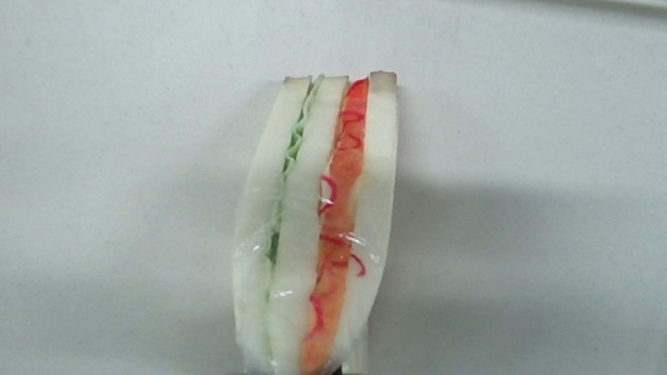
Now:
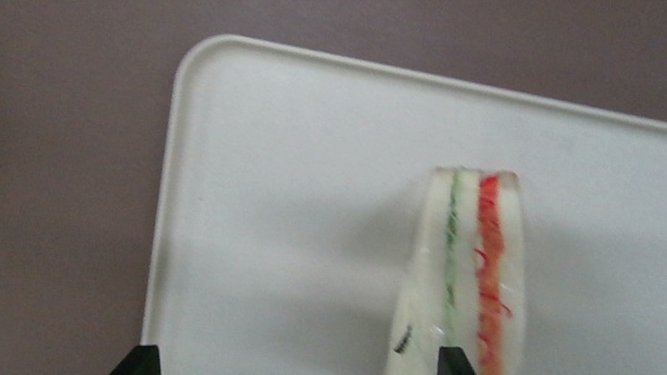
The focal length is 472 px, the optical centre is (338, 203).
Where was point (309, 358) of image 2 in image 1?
[158, 351]
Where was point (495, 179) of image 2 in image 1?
[365, 84]
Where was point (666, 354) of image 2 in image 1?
[598, 289]
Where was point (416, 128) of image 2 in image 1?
[249, 24]
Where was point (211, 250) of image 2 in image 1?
[1, 224]
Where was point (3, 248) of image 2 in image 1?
out of view
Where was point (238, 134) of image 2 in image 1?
[6, 56]
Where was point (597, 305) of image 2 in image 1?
[510, 237]
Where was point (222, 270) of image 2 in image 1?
[21, 248]
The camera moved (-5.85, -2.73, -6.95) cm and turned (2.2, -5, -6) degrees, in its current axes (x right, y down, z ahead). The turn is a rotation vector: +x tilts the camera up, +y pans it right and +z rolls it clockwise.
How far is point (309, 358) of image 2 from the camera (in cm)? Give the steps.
Match in image 1: (158, 351)
Lens distortion: small
Corrected for the turn = (158, 351) rotated by (-2.2, 5, 6) degrees = (187, 349)
Disparity in x = 187 - 309 = -122 px
Pixels from centre = 187 - 338 = -151 px
Depth = (focal length × move right - pixels from centre × move ahead) / disparity = (472 × (-5.85) - (-151) × (-6.95)) / (-122) = (-2761.2 - 1049.45) / (-122) = -3810.65 / (-122) = 31.2 cm
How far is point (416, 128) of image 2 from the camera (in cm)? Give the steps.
Match in image 1: (249, 24)
Lens distortion: small
Corrected for the turn = (249, 24) rotated by (-2.2, 5, 6) degrees = (310, 40)
Disparity in x = 310 - 416 = -106 px
Pixels from centre = 310 - 338 = -28 px
Depth = (focal length × move right - pixels from centre × move ahead) / disparity = (472 × (-5.85) - (-28) × (-6.95)) / (-106) = (-2761.2 - 194.6) / (-106) = -2955.8 / (-106) = 27.9 cm
